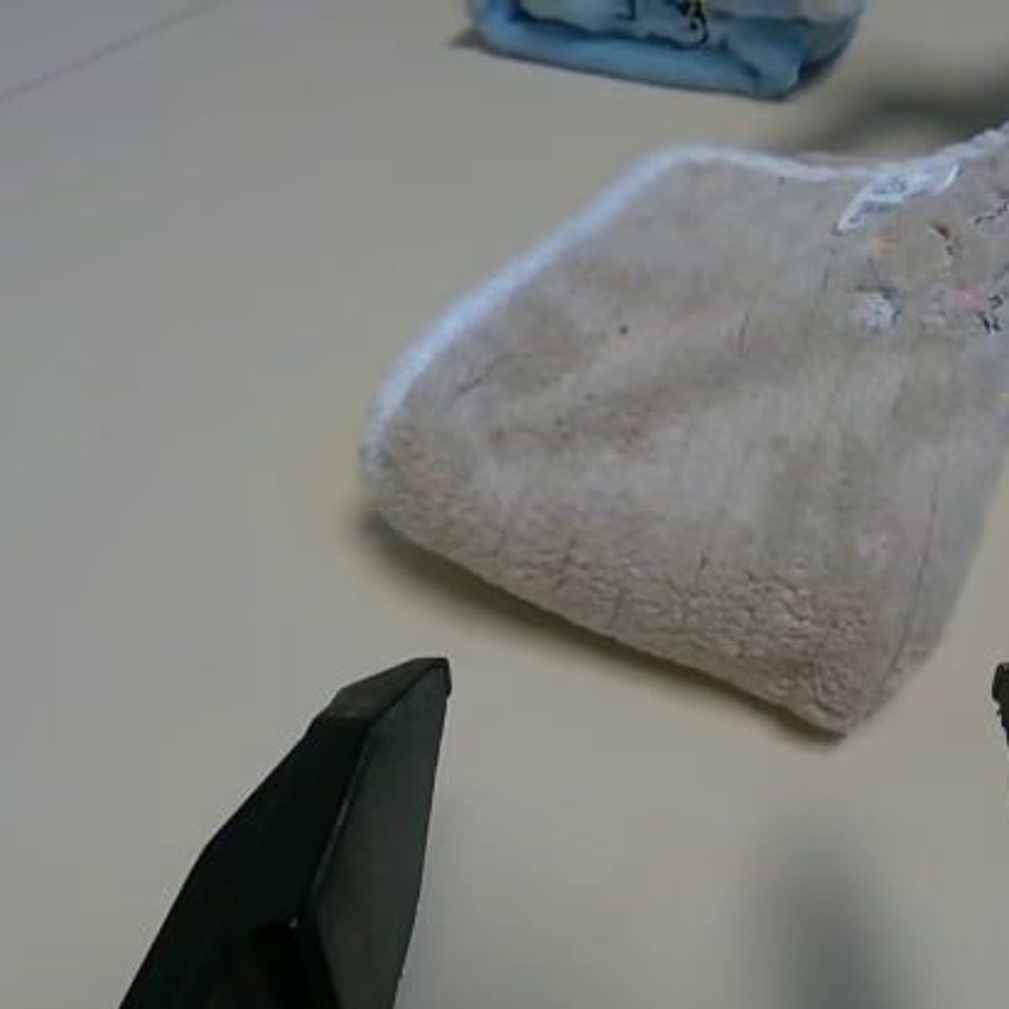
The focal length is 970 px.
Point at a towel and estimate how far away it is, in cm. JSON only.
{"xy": [710, 428], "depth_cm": 21.0}
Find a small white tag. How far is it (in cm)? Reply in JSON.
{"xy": [916, 177], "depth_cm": 24.7}
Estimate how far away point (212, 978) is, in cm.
6.9
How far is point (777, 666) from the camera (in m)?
0.196
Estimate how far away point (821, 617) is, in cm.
19.2
